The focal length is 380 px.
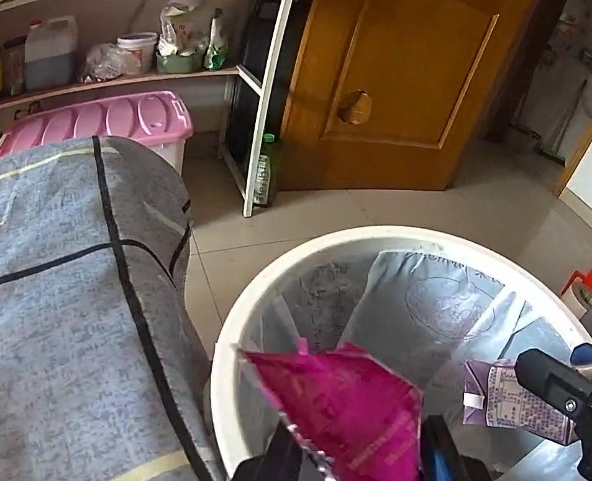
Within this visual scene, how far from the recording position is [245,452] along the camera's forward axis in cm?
13.9

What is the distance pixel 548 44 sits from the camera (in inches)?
86.27

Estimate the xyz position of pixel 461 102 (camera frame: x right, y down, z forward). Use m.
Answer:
(0.585, -0.550, 1.284)

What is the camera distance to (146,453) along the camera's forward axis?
0.443 ft

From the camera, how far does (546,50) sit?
88.20 inches

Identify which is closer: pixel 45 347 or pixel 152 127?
pixel 45 347

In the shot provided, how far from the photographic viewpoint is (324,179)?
1.332m

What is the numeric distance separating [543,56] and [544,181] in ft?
3.496

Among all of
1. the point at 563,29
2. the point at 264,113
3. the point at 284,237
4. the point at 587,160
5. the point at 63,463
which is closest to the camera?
the point at 63,463

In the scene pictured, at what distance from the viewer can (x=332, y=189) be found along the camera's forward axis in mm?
1385

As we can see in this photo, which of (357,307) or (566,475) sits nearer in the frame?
(566,475)

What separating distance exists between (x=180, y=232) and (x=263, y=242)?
2.172 ft

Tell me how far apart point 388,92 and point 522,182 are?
1.389 m

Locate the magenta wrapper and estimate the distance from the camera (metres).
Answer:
[350, 429], 0.084 metres

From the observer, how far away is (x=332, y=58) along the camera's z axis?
3.475ft

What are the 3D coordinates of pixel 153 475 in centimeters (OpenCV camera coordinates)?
(-6.3, 9.1, 12.8)

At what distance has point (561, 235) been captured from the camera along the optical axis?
1.616m

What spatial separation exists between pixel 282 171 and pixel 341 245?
1.037m

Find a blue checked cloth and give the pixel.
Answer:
(23, 286)

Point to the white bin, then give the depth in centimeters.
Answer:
(241, 336), 18.8 centimeters
